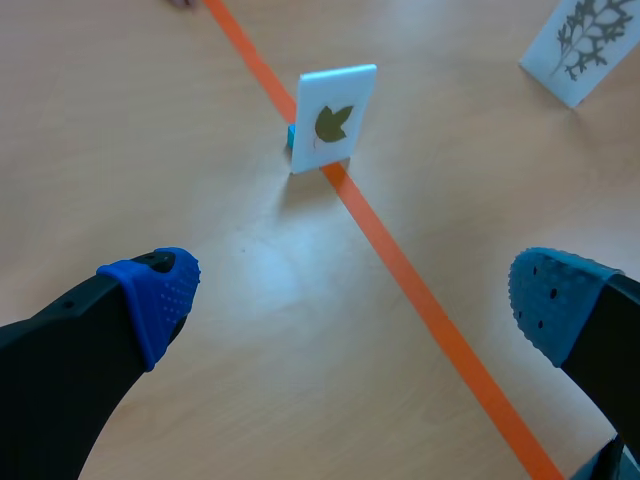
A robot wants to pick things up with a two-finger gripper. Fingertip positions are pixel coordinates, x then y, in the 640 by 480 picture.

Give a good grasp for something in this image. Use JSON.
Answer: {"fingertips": [[284, 113], [379, 102]]}

